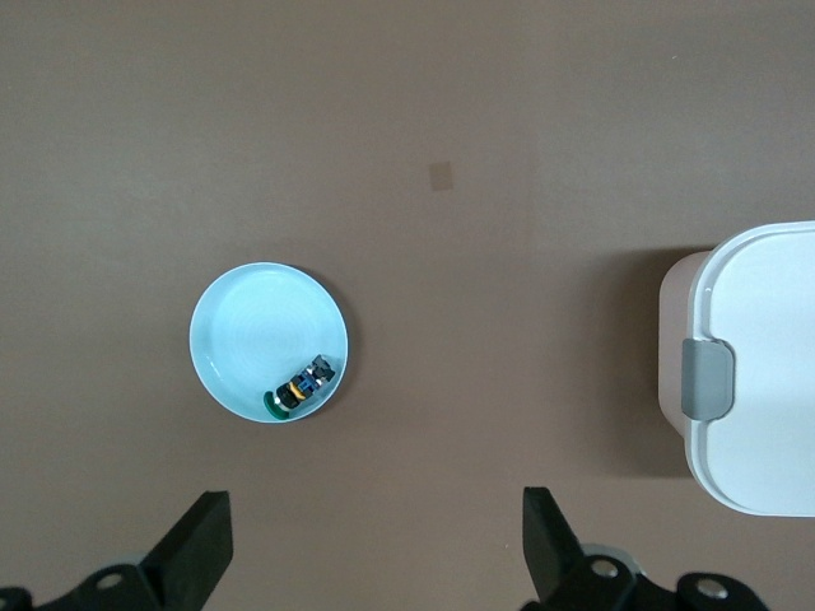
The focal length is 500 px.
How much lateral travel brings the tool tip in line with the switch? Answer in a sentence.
Centering the tool tip on the switch calls for a sideways translation of 0.115 m left.
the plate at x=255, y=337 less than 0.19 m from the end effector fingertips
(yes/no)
No.
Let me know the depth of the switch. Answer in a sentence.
In camera coordinates, the switch has a depth of 0.537 m.
